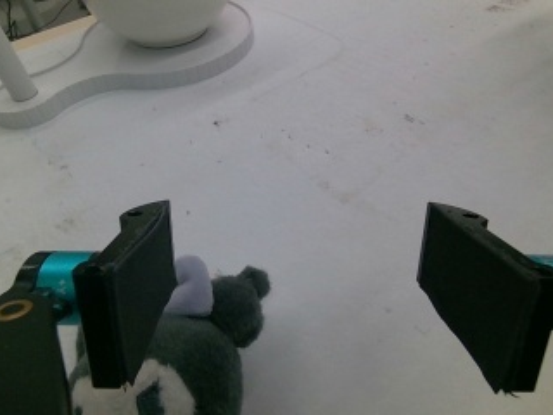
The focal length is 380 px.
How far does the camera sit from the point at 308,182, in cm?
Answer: 24.5
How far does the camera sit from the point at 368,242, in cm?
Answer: 21.4
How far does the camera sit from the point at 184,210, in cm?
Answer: 23.2
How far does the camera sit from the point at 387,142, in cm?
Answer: 26.9
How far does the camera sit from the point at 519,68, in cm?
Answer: 32.9
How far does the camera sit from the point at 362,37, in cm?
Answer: 37.2
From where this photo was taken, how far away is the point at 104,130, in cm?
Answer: 28.4
